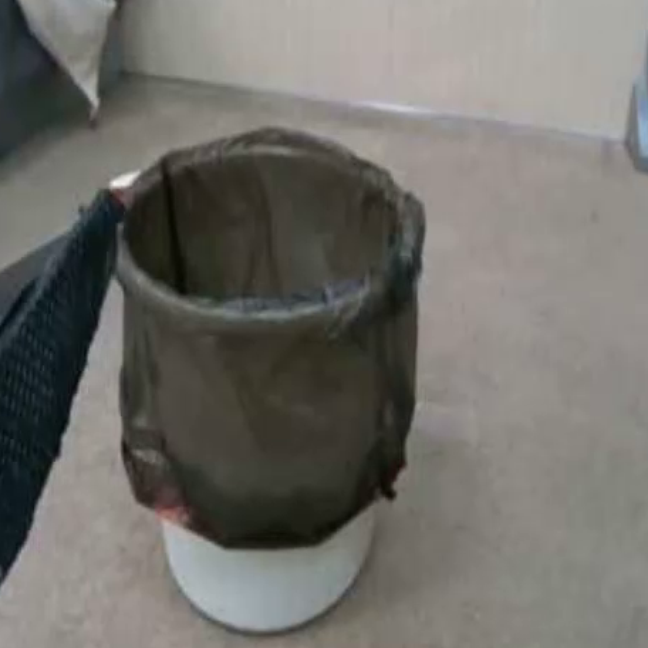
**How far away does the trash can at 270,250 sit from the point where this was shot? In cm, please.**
66.7

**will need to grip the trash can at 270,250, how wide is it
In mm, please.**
223

